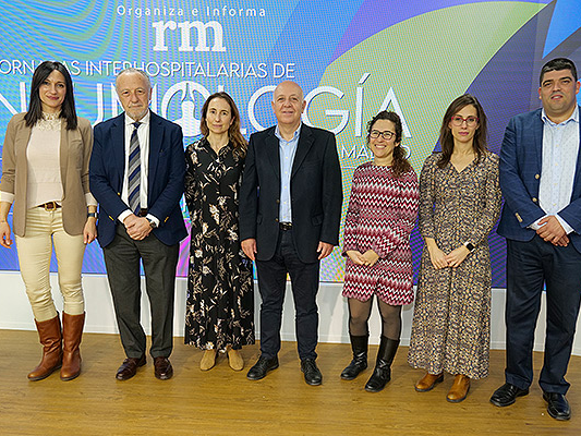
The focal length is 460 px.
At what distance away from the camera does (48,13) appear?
148 inches

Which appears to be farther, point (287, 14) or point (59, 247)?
point (287, 14)

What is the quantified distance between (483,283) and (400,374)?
90 cm

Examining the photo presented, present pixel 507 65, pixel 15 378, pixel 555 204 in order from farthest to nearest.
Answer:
pixel 507 65 > pixel 15 378 > pixel 555 204

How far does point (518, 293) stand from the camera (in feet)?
8.82

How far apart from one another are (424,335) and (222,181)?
1.57m

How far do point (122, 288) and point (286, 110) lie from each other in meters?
1.53

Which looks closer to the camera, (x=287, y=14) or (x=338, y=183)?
(x=338, y=183)

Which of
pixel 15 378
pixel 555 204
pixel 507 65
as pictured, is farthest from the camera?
pixel 507 65

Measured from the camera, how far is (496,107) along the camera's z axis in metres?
3.61

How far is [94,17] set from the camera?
12.3 ft

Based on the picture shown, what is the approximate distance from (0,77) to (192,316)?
8.44ft

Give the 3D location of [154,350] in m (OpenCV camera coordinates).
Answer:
(-0.89, 0.86, 3.05)

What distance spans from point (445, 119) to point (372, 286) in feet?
3.59

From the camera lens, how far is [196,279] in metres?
3.06

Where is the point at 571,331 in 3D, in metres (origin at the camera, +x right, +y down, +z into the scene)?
(1.60, 0.65, 2.60)

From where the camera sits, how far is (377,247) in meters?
2.79

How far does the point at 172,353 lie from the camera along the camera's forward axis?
345 centimetres

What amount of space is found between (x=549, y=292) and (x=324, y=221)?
54.0 inches

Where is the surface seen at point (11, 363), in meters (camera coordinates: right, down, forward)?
(-1.93, 1.00, 3.25)

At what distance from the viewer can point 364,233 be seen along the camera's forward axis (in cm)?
283

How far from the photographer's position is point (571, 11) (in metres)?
3.45
